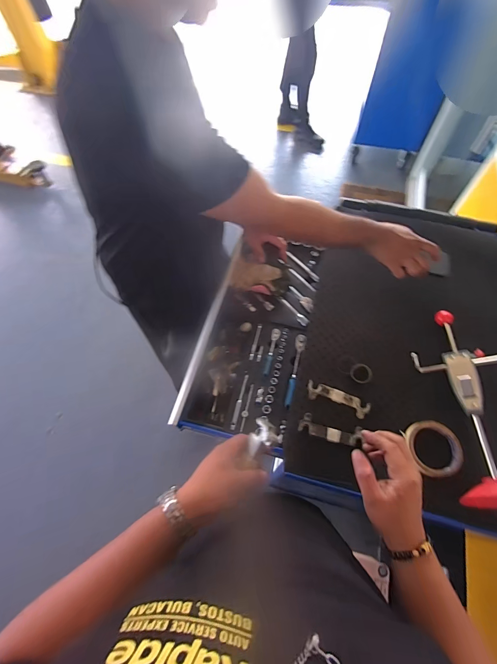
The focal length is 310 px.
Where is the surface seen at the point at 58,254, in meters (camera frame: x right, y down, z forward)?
(-1.236, -0.501, 2.040)

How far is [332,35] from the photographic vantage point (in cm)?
194.4

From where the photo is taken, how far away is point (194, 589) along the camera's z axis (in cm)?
40.3

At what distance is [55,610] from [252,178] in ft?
2.071

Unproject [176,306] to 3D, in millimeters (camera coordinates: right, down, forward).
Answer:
(-202, -71, 878)

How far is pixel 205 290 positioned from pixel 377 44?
194.1 centimetres

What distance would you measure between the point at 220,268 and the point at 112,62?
0.487 meters

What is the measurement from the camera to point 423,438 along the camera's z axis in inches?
27.37

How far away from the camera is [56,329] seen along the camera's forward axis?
195.5cm

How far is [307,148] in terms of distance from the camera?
251.2cm

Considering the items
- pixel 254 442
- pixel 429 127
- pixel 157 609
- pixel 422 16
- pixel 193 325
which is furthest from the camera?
pixel 429 127

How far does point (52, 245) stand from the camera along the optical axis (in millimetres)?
2053

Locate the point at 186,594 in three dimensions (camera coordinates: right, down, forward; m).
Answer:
(-0.078, 0.332, 0.397)

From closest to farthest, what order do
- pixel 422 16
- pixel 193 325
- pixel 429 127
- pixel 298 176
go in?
pixel 193 325, pixel 422 16, pixel 429 127, pixel 298 176

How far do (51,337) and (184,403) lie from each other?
166.4 centimetres

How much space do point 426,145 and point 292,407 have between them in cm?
218.7

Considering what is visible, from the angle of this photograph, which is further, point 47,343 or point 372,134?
point 372,134

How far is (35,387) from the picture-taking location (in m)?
1.824

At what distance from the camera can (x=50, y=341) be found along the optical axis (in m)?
1.926

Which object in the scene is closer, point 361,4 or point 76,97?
point 76,97

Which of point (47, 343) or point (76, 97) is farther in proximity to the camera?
point (47, 343)

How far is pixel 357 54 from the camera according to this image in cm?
194.3

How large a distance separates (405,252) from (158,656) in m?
0.726
